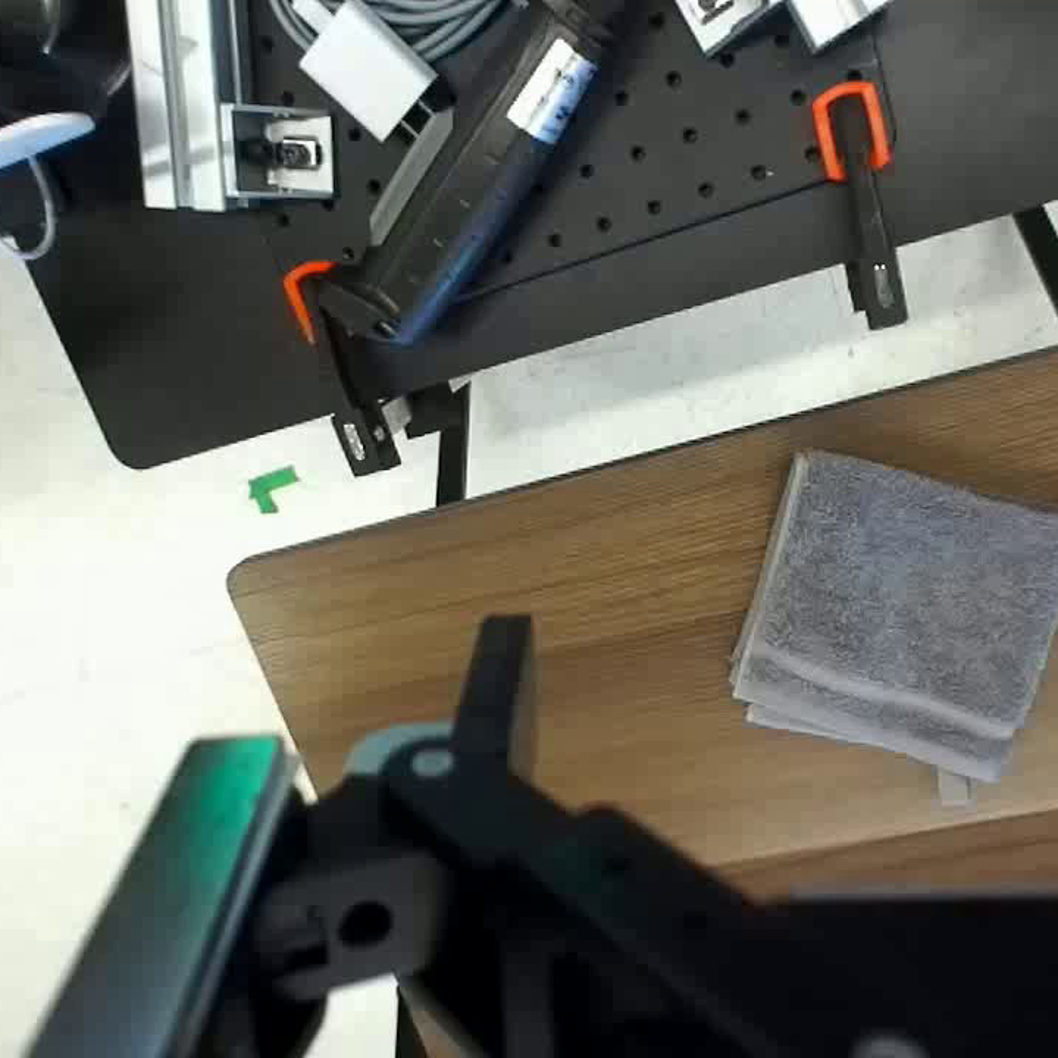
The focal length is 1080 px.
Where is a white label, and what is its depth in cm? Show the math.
Position in the image: (540, 112)
Edges: (528, 131), (579, 56)
Span in the image = √((579 - 528)² + (131 - 56)²) = 91 px
True span ≈ 3.9 cm
Distance from the camera = focal length · true span / span in the image = 1080 · 3.9 / 91 = 46.3 cm
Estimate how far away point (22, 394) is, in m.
1.506
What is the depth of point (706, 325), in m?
1.329
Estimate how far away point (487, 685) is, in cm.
13.7
